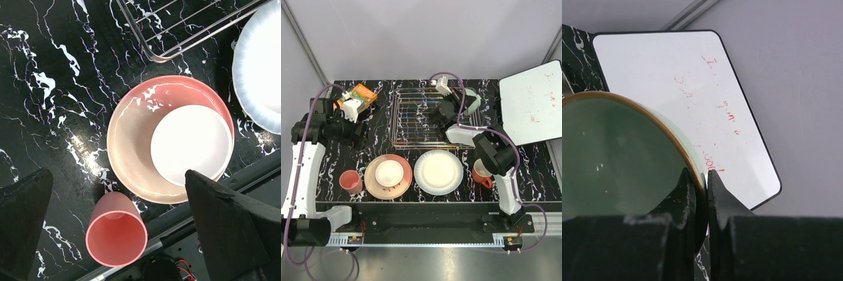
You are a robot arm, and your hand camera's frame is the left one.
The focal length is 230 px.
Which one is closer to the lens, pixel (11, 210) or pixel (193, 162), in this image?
Pixel (11, 210).
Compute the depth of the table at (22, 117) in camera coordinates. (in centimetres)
Approximately 34.8 centimeters.
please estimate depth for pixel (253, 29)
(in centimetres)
Approximately 34.1 centimeters.
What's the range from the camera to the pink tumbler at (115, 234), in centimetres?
Approximately 33.3 centimeters.
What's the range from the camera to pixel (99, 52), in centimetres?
Approximately 35.2 centimeters.
